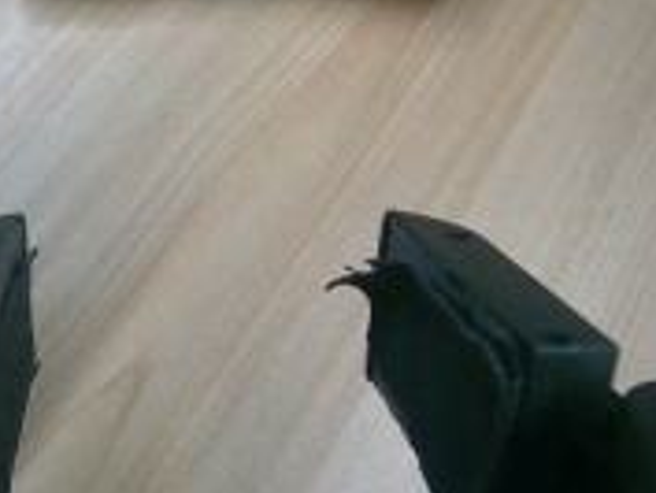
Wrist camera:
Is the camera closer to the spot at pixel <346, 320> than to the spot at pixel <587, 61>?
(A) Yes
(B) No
(A)
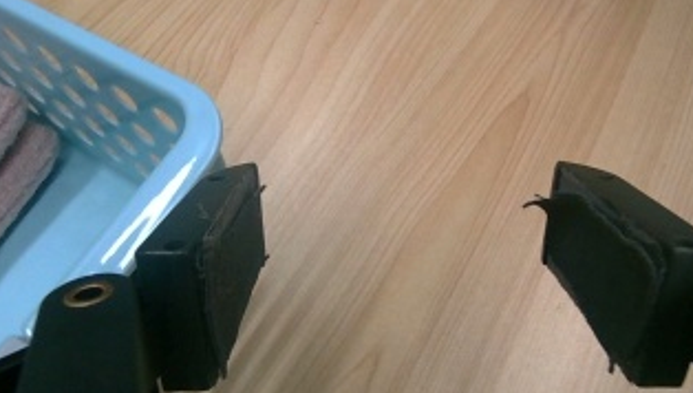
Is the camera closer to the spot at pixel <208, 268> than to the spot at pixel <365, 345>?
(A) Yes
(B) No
(A)
